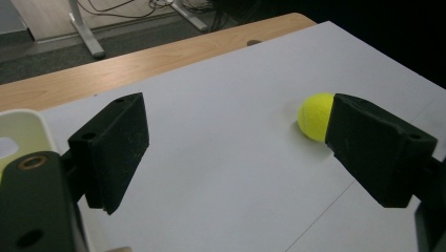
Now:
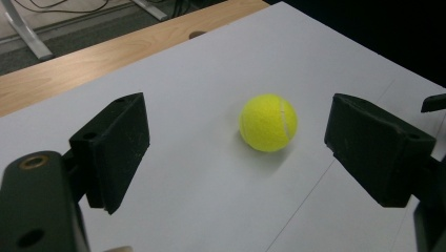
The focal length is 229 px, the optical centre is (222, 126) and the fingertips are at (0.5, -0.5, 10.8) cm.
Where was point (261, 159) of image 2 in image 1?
[314, 147]
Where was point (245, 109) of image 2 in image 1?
[306, 103]
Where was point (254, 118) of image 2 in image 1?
[314, 109]
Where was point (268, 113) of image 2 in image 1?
[328, 107]
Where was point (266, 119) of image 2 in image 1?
[325, 111]
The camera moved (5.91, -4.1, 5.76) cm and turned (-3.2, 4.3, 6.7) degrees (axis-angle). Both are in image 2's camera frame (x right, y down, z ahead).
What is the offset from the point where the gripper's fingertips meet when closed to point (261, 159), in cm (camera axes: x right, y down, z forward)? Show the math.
Same point in image 1: (314, 147)
Lens distortion: small
With the camera's turn undone = (314, 147) rotated by (3.2, -4.3, -6.7) degrees = (295, 124)
Shift in y = 124 - 159 = -35 px
Pixels from centre = 124 - 126 = -2 px
Depth = (focal length * move down - pixels from centre * move ahead) / shift = (229 * (-4.1) - (-2) * 5.76) / (-35) = (-938.9 - (-11.52)) / (-35) = -927.38 / (-35) = 26.5 cm
Right of the camera = (x - centre x) * depth / focal length = (261 - 222) * 26.5 / 229 = 4.5 cm
Down from the camera = (y - centre y) * depth / focal length = (159 - 126) * 26.5 / 229 = 3.8 cm
From the fingertips = (right, down, depth) - fingertips = (4.5, 3.8, 26.5) - (0.5, -0.5, 10.8) = (4.0, 4.3, 15.7) cm
Would closing now pinch that exact spot? no
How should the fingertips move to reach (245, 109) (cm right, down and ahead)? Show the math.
Same point in image 1: (306, 103)
Lens distortion: small
With the camera's turn undone = (306, 103) rotated by (3.2, -4.3, -6.7) degrees = (284, 82)
Shift in x = 284 - 245 = 39 px
Pixels from centre = 284 - 222 = 62 px
Depth = (focal length * move right - pixels from centre * move ahead) / shift = (229 * 5.91 - 62 * 5.76) / 39 = (1353.39 - 357.12) / 39 = 996.27 / 39 = 25.5 cm
Right of the camera = (x - centre x) * depth / focal length = (245 - 222) * 25.5 / 229 = 2.6 cm
Down from the camera = (y - centre y) * depth / focal length = (109 - 126) * 25.5 / 229 = -1.9 cm
From the fingertips = (right, down, depth) - fingertips = (2.6, -1.9, 25.5) - (0.5, -0.5, 10.8) = (2.1, -1.4, 14.7) cm
Would closing now pinch that exact spot? no
